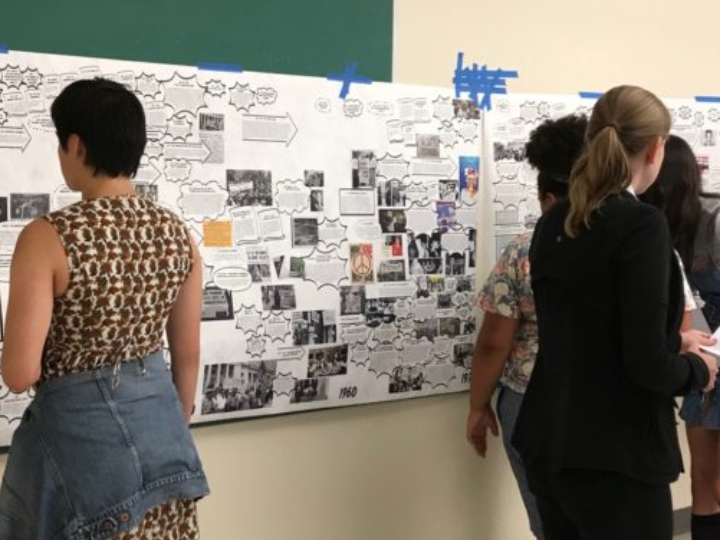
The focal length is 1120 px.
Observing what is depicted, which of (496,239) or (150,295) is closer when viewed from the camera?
(150,295)

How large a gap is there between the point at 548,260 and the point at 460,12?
1.71 m

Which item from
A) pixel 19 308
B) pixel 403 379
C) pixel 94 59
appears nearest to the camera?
pixel 19 308

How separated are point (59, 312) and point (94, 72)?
1.06 metres

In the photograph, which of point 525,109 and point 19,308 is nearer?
point 19,308

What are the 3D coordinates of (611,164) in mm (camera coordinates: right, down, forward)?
(480, -202, 2146)

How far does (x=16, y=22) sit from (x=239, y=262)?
0.90 metres

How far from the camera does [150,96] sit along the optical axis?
9.95 ft

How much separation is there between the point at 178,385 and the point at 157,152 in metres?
0.87

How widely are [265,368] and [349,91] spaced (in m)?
0.88

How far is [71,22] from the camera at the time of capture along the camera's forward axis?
9.60 ft

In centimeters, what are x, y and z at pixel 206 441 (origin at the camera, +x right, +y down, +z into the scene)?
(-45, 50, 326)

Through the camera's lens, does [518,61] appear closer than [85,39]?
No

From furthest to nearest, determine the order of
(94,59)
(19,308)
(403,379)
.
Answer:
(403,379), (94,59), (19,308)

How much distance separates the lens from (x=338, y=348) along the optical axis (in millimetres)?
3485

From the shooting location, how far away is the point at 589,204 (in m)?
2.15

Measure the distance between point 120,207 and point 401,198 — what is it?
5.15 feet

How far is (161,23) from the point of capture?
3069mm

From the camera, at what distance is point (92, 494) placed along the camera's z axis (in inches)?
83.1

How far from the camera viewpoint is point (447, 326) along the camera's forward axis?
376 centimetres

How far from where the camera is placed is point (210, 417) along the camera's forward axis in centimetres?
323

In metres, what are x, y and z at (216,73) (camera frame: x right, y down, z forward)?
(-0.41, -0.55, 3.15)

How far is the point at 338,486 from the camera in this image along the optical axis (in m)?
3.56
